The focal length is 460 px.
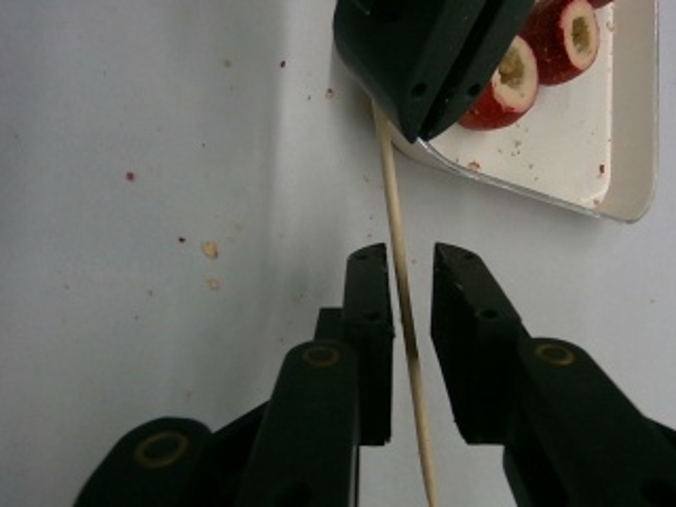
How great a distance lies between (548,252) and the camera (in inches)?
7.03

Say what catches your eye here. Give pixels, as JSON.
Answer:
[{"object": "skewer", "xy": [393, 180]}]

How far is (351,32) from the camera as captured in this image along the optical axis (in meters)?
0.072

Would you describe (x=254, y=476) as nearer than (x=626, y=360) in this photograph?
Yes

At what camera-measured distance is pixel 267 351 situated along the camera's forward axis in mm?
116

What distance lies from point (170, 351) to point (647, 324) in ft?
0.739

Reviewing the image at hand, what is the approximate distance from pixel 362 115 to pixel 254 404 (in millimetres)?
85

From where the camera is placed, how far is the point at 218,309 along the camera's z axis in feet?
0.363

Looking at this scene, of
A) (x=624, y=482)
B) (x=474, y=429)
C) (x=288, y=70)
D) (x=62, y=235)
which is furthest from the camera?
(x=288, y=70)

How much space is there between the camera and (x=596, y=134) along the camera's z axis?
0.644 ft

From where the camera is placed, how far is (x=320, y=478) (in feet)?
0.151

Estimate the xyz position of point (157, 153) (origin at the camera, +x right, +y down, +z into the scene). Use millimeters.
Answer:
(-40, -22, 105)

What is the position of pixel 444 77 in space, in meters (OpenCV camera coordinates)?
(0.017, -0.028, 0.072)

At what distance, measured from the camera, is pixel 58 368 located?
94 mm

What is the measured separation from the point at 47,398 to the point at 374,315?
0.223ft

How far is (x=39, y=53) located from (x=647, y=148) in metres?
0.220

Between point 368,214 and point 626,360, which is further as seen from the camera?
point 626,360

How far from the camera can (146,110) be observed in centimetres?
10.4
